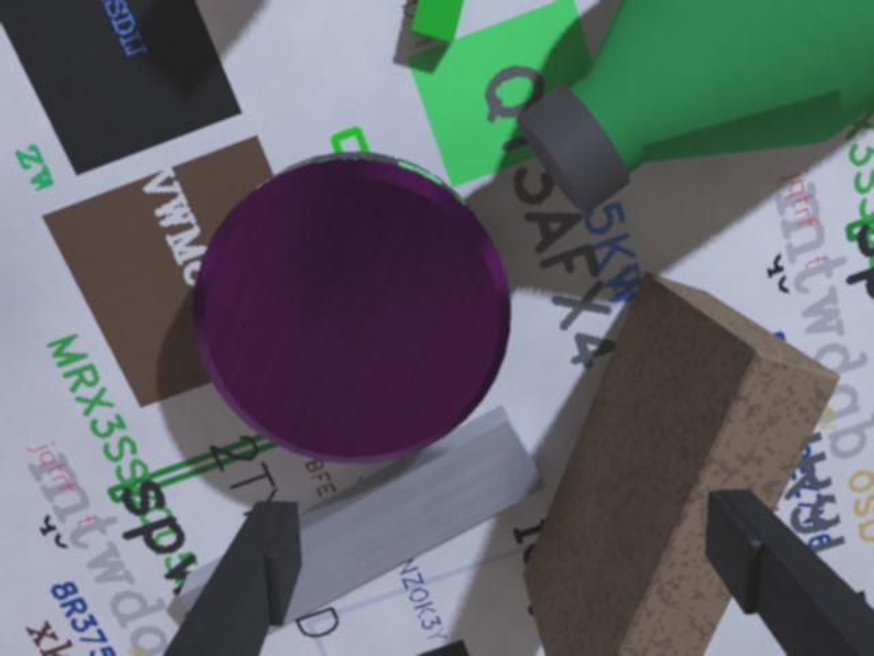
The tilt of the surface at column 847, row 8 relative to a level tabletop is 6 degrees.
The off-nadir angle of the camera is 17 degrees.
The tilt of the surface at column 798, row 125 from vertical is 35 degrees.
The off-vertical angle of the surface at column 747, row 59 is 59 degrees.
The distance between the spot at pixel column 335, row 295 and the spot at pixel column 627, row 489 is 3.7 in.
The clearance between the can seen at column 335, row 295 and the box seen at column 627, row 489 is 1.6 in.
